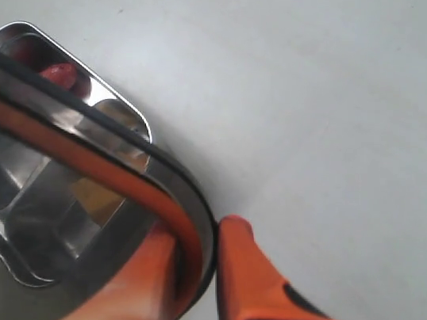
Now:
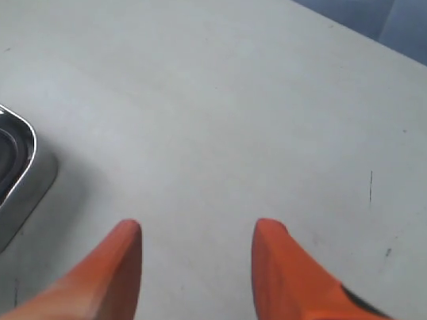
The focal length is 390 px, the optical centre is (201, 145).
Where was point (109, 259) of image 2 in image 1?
on the gripper
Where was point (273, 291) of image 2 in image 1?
on the gripper
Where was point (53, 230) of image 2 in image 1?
hidden
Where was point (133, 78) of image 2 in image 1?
[271, 38]
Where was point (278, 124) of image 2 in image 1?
out of view
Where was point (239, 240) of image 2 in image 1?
out of view
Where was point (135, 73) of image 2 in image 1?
[273, 30]
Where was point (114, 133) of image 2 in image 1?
[246, 112]
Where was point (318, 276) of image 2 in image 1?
on the gripper
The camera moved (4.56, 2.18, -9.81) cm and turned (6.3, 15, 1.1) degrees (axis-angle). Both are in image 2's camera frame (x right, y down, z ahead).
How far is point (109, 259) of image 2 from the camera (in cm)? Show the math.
Same point in image 1: it moves with the camera, so can't triangulate
Estimated depth ≈ 8.9 cm
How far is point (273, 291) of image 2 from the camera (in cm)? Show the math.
Same point in image 1: it moves with the camera, so can't triangulate
Estimated depth ≈ 9.5 cm
